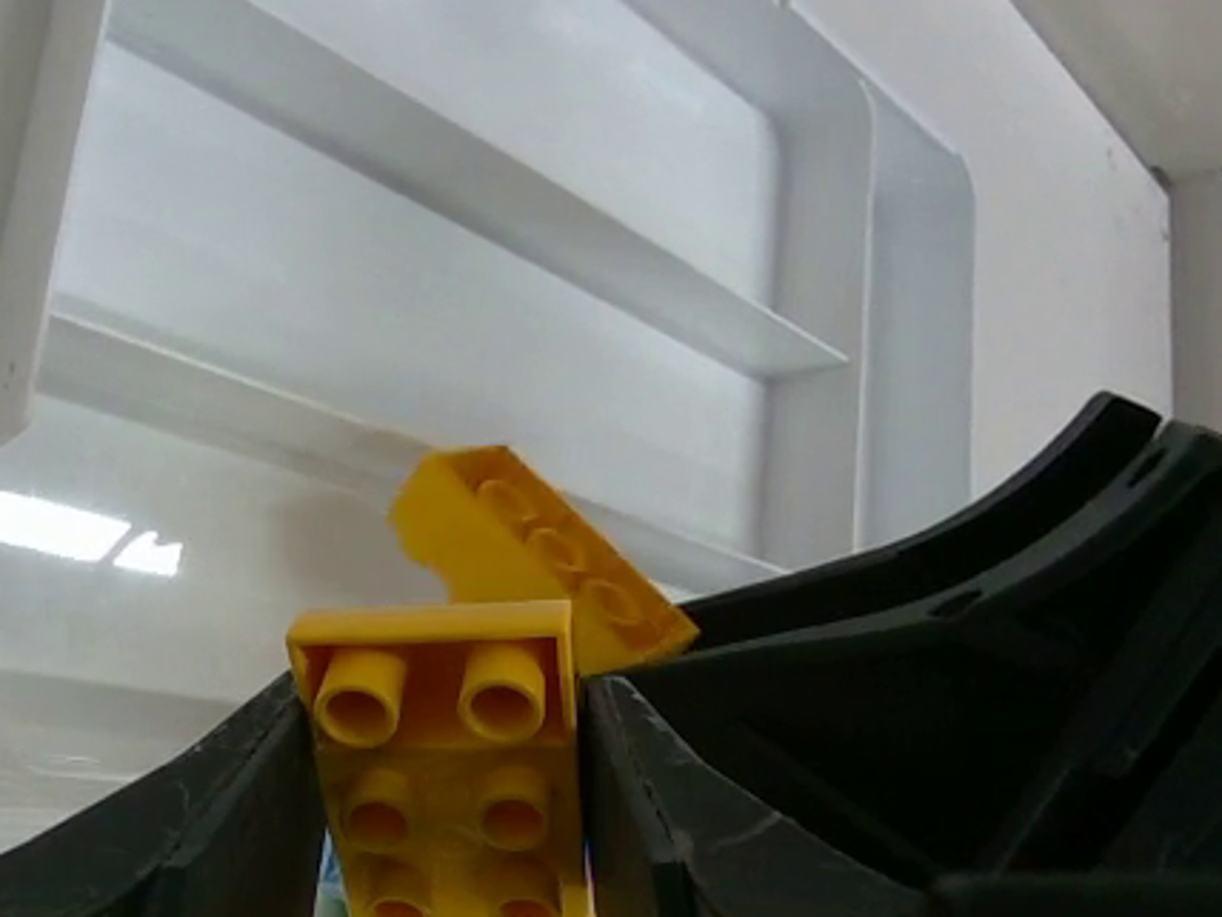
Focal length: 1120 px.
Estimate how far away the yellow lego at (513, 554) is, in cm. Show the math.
Real span ≈ 5.8 cm
Endpoints: (420, 465), (628, 664)
Span in pixels = √((628 - 420)² + (664 - 465)²) = 288 px
Distance from the camera = focal length × real span / span in pixels = 1120 × 5.8 / 288 = 22.6 cm
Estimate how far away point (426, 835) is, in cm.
13.6
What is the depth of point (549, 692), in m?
0.13
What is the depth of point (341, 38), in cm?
28.2
